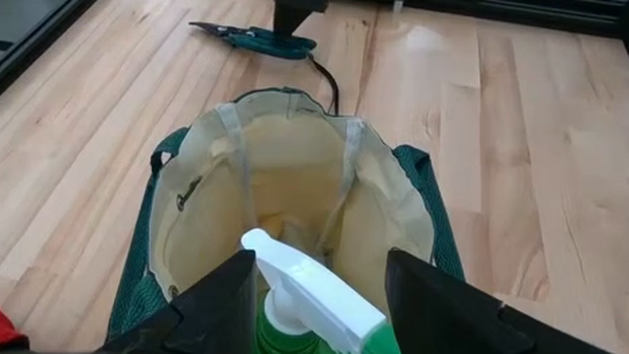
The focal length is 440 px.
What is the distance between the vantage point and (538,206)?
16.63 inches

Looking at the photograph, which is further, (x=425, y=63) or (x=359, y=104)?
(x=425, y=63)

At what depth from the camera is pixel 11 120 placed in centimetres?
43.4

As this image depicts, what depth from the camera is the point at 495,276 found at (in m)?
0.367

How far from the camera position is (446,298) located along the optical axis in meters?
0.077

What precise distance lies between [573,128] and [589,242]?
15.7cm

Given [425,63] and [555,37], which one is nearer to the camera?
[425,63]

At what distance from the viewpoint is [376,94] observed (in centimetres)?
51.2

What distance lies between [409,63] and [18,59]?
1.528 ft

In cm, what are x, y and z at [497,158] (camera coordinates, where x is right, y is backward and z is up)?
(18.7, -46.0, 1.9)

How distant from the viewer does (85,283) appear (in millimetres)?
325

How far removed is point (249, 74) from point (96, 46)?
0.200 metres

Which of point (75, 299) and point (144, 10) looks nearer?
point (75, 299)

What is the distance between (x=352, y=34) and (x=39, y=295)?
470mm

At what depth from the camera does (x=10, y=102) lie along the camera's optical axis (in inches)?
17.74

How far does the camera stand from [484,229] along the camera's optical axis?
15.67 inches

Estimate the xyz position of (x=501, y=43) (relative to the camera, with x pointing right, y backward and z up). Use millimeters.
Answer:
(249, -606, 177)
